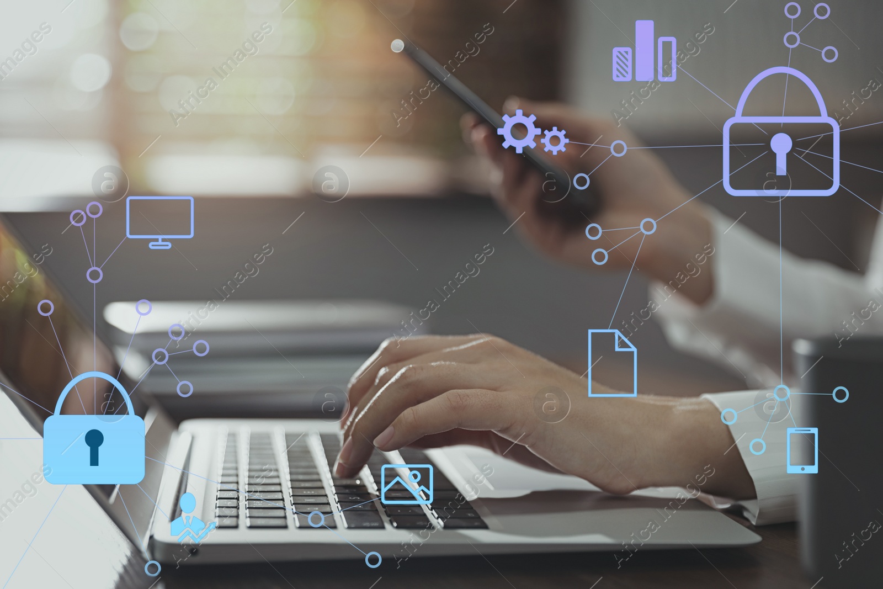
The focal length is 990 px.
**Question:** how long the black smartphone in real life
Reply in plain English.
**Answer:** around 13 cm

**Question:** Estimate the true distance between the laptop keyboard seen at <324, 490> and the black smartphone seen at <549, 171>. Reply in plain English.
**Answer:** About 19 cm.

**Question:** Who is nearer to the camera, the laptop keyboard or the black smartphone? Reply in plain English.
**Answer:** Looks like the laptop keyboard.

